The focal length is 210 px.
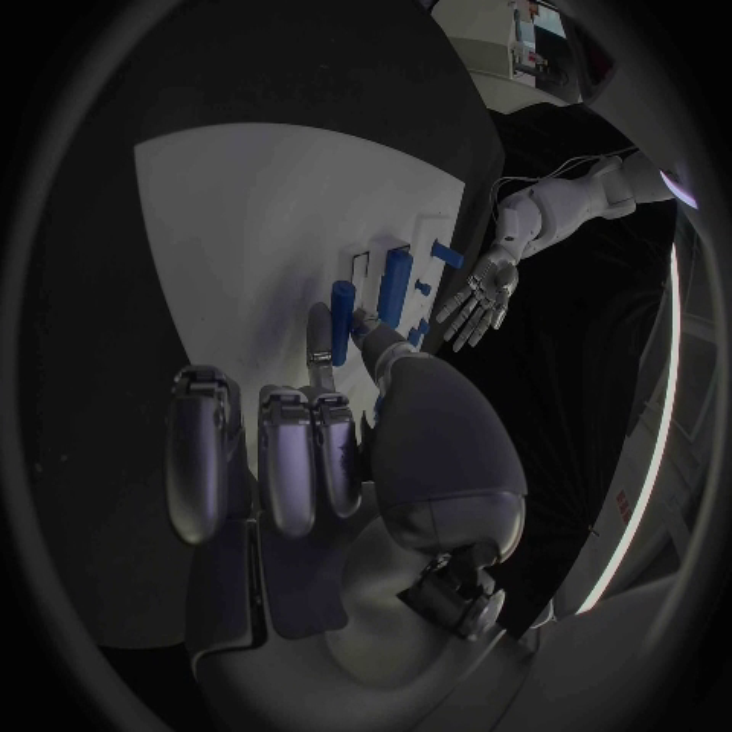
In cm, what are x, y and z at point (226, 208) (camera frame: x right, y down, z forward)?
(-6.3, -5.9, 7.4)

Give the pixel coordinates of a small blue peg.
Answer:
[343,319]

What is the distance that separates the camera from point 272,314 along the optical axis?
0.124 m

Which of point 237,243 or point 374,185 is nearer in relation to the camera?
point 237,243

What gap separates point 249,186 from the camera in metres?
0.077

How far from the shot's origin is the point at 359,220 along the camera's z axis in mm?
144

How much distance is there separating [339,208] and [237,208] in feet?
0.231

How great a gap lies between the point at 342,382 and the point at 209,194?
6.82 inches

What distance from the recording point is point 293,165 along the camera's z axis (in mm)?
88

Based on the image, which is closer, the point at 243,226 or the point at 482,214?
the point at 243,226

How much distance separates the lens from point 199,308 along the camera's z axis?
0.084m

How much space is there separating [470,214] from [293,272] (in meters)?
0.437

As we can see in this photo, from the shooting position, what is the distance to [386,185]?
147 mm

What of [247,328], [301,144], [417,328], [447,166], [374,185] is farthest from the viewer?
[417,328]

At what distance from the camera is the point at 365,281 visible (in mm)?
166

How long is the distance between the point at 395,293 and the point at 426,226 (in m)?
0.100

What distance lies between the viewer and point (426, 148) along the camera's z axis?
6.29 inches

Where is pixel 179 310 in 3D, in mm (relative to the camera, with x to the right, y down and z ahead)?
(-89, -21, 75)
